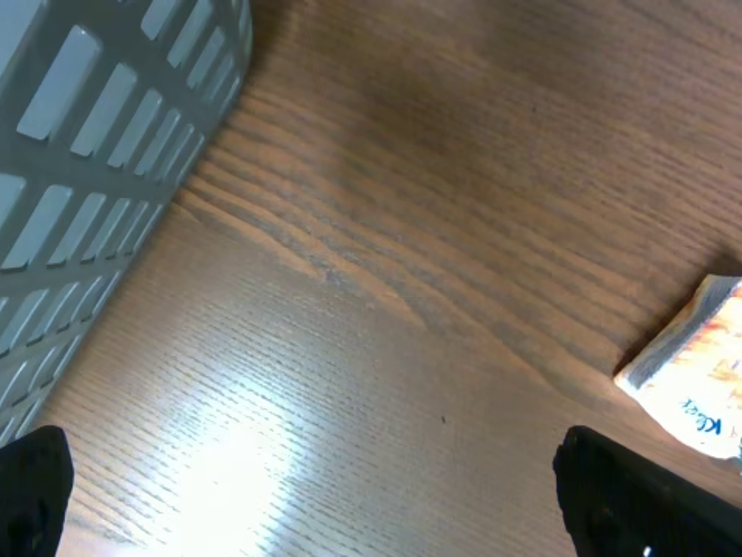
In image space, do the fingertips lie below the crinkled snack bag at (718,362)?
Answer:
yes
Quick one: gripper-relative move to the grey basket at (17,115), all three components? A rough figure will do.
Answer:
left 0.07 m / up 0.06 m / forward 0.05 m
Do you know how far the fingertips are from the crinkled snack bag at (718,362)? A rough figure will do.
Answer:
~0.24 m
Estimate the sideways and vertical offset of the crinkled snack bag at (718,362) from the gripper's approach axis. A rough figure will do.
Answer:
right 0.19 m / down 0.07 m
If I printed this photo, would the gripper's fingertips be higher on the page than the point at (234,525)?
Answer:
yes
